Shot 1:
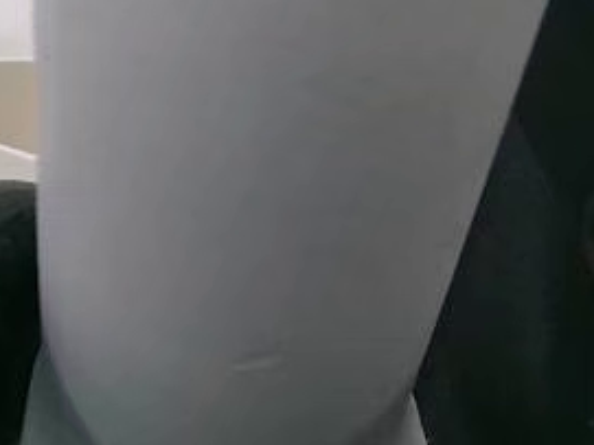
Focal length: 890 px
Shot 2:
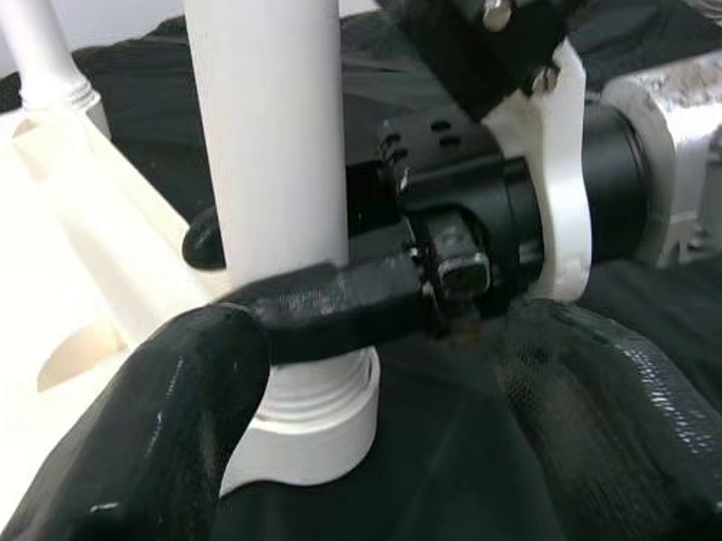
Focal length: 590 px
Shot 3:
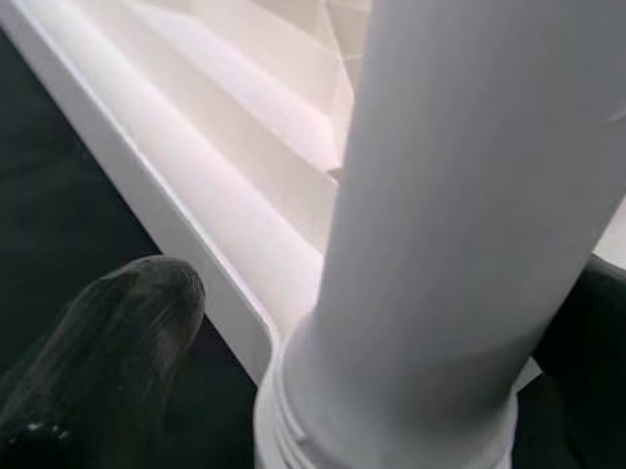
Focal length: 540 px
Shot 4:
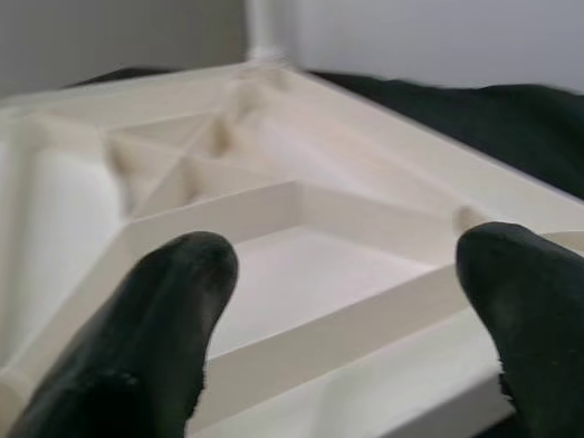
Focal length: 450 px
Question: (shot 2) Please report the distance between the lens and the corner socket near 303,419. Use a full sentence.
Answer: The camera depth at the corner socket near 303,419 is 0.203 meters.

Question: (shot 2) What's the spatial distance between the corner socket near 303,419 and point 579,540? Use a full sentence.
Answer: The Euclidean distance from the corner socket near 303,419 to point 579,540 measures 0.140 meters.

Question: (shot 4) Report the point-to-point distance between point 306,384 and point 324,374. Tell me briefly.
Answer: The Euclidean distance from point 306,384 to point 324,374 measures 0.007 meters.

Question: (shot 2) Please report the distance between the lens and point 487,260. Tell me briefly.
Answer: Point 487,260 lies at roughly 0.147 meters from the camera.

